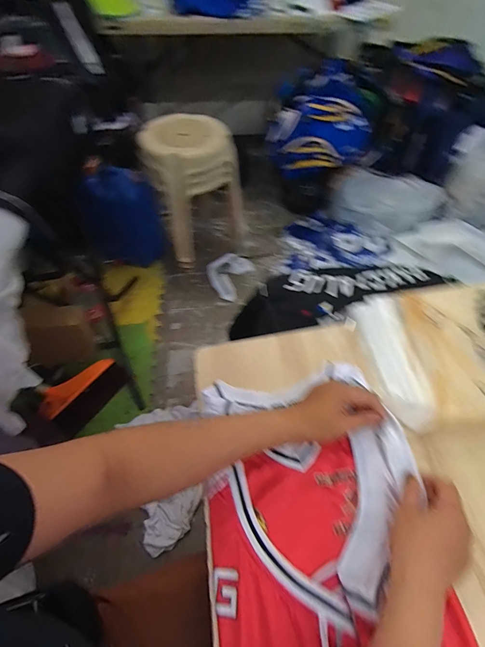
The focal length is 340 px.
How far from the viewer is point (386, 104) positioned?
1.392 m

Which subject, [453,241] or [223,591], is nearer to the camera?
[223,591]

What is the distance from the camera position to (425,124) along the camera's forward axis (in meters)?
1.435

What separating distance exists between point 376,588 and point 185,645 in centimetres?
23.5

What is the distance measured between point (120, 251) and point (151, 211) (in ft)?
0.712

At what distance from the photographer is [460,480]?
409 millimetres

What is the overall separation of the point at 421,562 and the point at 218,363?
33.6 cm

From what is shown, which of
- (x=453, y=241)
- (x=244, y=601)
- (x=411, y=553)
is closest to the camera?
(x=411, y=553)

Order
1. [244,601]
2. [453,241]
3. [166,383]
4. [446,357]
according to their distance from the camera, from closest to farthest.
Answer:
[244,601] < [446,357] < [166,383] < [453,241]

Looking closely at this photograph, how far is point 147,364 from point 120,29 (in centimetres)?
128.6

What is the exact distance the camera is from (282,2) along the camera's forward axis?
1.325 meters

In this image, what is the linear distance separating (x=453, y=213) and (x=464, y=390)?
4.818 ft

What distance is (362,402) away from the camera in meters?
0.406

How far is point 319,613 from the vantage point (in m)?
0.340

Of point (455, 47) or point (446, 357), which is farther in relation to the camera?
point (455, 47)

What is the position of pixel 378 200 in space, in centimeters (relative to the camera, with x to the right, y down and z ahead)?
(61.1, -55.2, 152.4)

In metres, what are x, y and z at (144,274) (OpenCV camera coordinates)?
(-0.438, -0.218, 1.512)

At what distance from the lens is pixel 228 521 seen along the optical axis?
0.391 metres

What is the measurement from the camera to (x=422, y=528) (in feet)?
1.101

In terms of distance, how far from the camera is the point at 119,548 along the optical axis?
91.9 cm

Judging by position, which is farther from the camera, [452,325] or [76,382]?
[76,382]

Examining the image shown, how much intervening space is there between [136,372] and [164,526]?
0.506 metres

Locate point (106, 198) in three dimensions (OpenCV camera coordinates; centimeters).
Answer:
(-50.6, -46.5, 126.4)
